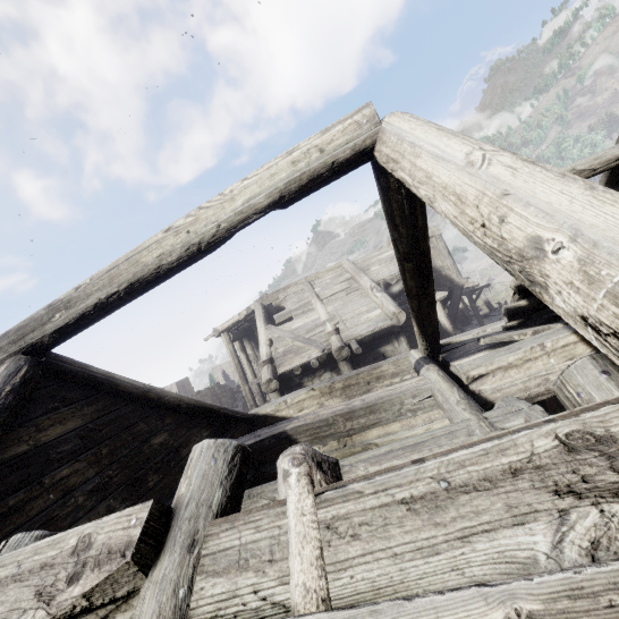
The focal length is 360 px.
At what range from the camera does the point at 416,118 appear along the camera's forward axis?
113 inches

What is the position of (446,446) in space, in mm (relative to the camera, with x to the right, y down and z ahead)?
(1333, 1334, 3448)

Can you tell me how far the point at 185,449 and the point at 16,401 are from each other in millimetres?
2845

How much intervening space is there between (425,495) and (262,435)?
206 inches

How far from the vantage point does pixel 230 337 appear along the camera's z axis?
58.0 feet

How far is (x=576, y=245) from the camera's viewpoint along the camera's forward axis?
1.18 meters

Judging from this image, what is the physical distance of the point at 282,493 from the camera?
1385 millimetres

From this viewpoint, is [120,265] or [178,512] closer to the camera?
[178,512]

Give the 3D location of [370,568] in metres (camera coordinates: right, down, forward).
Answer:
(0.18, 0.77, 1.05)

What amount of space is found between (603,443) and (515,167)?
3.90 feet

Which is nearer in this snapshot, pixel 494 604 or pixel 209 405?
pixel 494 604

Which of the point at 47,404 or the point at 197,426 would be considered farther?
the point at 197,426

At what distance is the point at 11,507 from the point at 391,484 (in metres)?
3.98

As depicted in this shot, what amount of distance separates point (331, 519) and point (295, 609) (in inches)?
10.6

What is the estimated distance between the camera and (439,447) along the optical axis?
137 inches

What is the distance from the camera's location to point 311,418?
232 inches

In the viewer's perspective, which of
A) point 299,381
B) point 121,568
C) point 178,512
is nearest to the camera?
point 121,568

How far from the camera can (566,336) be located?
5.14 metres

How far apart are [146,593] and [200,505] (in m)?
0.31

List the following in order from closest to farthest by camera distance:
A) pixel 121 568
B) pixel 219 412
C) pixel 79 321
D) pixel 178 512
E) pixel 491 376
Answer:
pixel 121 568, pixel 178 512, pixel 79 321, pixel 491 376, pixel 219 412

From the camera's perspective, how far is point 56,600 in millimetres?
1202

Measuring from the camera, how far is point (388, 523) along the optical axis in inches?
44.5

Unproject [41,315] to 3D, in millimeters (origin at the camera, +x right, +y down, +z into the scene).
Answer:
(-2976, 78, 4124)
